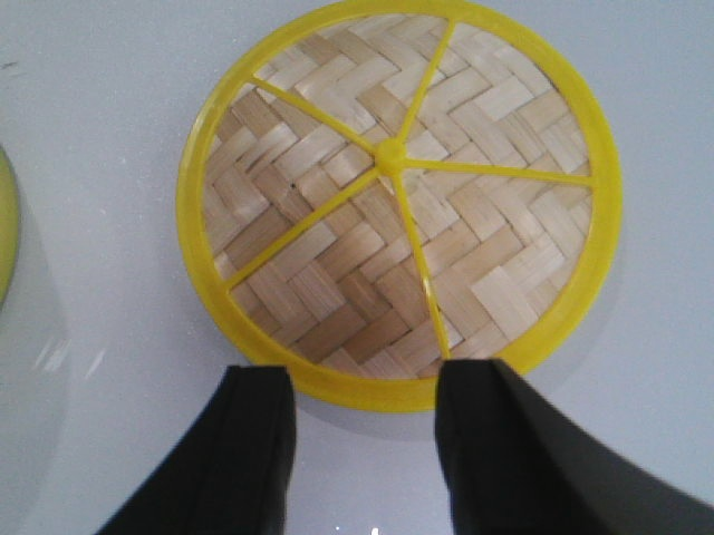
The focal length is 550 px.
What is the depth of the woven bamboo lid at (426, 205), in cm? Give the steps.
True span ≈ 21.6 cm
Edges: (179, 205), (618, 205)
Span in the image = 618 - 179 = 439 px
Distance from the camera = focal length × true span / span in the image = 550 × 21.6 / 439 = 27.1 cm
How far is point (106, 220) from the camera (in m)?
0.303
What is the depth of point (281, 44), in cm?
29.9
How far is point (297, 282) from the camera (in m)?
0.256
